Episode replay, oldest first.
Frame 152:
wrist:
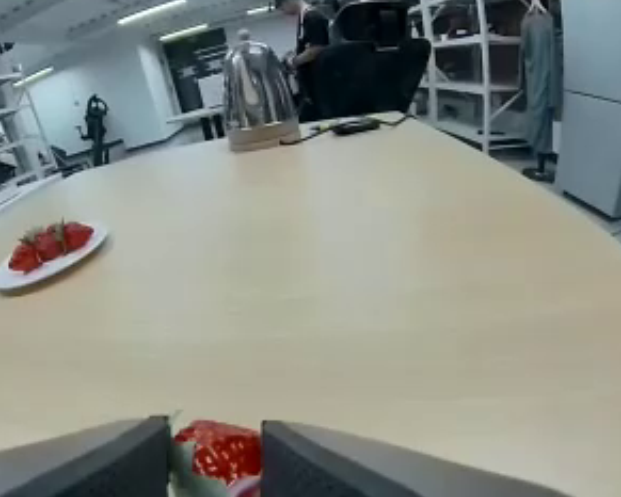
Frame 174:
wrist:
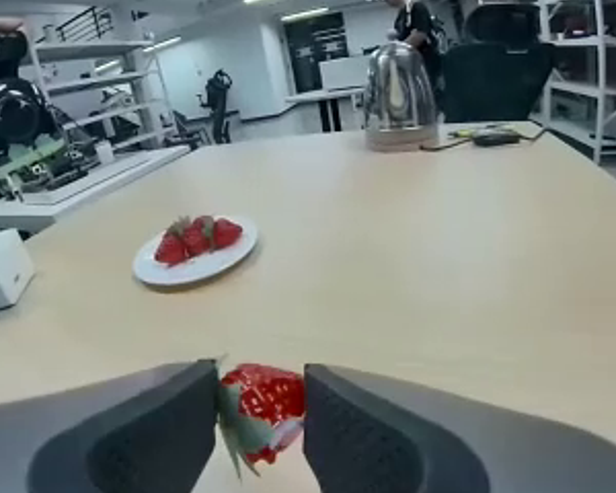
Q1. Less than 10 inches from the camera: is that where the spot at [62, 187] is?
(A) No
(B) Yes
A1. A

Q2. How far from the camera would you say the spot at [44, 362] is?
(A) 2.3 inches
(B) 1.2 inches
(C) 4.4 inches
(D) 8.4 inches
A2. D

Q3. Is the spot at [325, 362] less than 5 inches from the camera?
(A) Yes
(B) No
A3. B

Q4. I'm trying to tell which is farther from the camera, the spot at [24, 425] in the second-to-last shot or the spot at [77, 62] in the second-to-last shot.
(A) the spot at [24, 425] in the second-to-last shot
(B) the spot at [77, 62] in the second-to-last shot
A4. B

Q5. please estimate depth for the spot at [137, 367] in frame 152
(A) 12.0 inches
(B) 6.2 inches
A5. B

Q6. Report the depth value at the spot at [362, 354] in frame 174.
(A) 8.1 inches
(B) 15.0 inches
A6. A

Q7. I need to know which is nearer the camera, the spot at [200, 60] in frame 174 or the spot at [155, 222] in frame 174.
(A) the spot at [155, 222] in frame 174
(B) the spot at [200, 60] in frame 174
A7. A

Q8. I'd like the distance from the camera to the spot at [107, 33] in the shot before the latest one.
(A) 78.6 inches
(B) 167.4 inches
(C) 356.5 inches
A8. B

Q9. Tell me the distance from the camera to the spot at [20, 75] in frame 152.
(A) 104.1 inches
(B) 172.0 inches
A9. A

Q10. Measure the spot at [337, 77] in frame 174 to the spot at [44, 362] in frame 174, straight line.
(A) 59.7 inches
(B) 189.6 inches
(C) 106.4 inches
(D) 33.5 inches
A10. C

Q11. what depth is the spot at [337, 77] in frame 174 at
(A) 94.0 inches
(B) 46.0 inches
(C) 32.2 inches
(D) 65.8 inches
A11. A

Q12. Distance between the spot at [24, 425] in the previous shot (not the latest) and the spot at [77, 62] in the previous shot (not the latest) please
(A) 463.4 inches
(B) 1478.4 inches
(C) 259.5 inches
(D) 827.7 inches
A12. C

